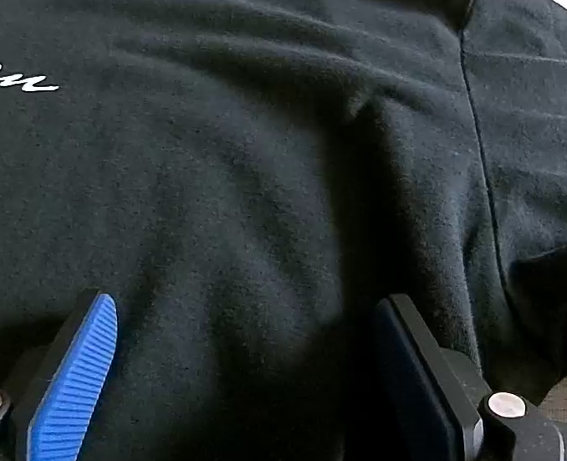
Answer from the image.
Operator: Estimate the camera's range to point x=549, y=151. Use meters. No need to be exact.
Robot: Around 0.19 meters
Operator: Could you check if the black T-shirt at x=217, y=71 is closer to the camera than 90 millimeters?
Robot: No
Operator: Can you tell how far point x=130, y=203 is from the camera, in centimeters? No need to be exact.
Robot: Around 16 centimeters
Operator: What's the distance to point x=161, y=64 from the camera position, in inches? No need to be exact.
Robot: Around 8 inches
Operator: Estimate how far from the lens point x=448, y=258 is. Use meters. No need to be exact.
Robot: Around 0.15 meters
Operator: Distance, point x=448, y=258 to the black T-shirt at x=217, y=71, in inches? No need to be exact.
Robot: Around 4 inches
